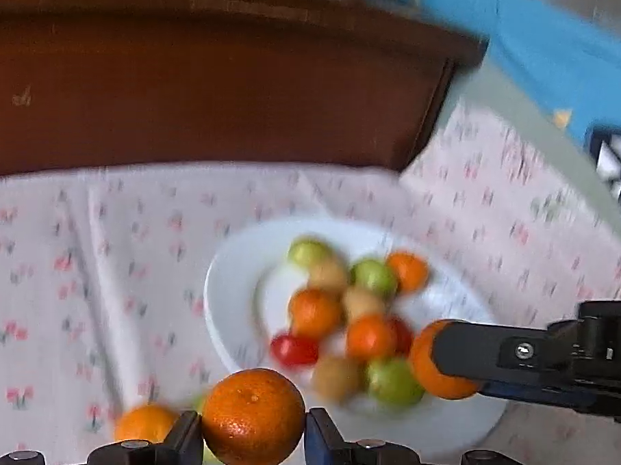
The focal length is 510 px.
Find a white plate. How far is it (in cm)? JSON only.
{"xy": [250, 284], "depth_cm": 32.0}
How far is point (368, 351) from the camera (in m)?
0.279
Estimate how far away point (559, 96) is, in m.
0.349
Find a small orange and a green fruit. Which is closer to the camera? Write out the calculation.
Small orange: pixel (255, 414), depth: about 13.8 cm
Green fruit: pixel (391, 383), depth: about 26.0 cm
Depths: 13.8 < 26.0
Closer to the camera: small orange
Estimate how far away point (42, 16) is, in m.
0.285
